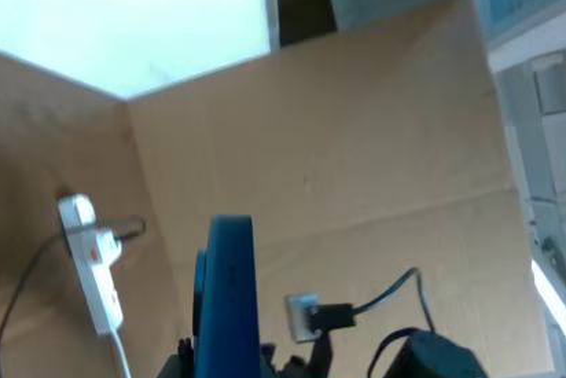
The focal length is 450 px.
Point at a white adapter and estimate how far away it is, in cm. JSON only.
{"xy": [95, 246], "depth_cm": 62.0}
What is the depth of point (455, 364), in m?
0.347
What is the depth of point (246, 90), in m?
0.974
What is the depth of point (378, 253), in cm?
96.2
